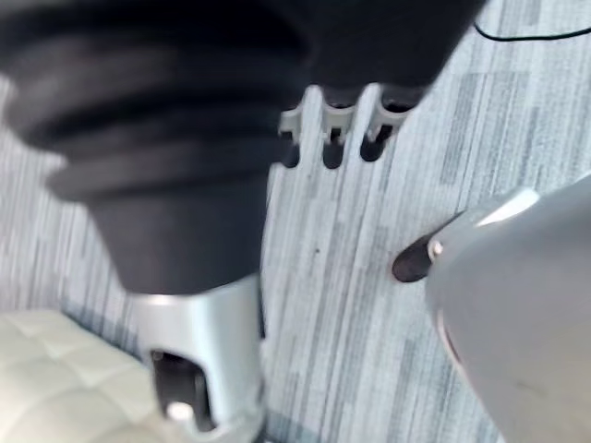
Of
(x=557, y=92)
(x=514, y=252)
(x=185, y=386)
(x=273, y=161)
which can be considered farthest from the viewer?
(x=557, y=92)

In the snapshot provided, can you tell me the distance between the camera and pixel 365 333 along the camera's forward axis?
1.966ft

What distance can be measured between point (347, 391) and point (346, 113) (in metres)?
0.624

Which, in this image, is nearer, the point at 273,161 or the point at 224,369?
the point at 273,161

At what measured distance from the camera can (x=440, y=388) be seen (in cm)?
52.8

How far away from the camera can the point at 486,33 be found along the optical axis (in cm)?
54.1

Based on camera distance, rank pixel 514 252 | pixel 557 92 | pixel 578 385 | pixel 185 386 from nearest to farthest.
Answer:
pixel 185 386, pixel 578 385, pixel 514 252, pixel 557 92

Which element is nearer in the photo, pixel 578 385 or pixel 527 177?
pixel 578 385

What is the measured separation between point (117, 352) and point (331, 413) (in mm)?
649

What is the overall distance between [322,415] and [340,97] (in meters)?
0.708

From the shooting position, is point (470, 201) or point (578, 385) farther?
point (470, 201)

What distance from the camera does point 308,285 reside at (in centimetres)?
66.9

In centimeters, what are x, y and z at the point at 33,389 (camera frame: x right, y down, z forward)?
(-58.4, 36.3, 62.5)

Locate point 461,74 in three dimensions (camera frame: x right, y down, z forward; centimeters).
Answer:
(34.8, -31.6, 55.6)

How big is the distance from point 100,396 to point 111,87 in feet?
2.728

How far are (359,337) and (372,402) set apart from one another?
5.23 inches

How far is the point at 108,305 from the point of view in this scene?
1034 mm

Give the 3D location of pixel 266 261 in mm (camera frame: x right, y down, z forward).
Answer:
(-57, 79, 734)

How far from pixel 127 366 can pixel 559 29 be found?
1234 millimetres

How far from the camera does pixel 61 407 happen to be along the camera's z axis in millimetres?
590

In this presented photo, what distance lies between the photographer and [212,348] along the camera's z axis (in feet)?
0.247

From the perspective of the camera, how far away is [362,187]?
62.8cm

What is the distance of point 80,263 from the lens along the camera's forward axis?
1.143m
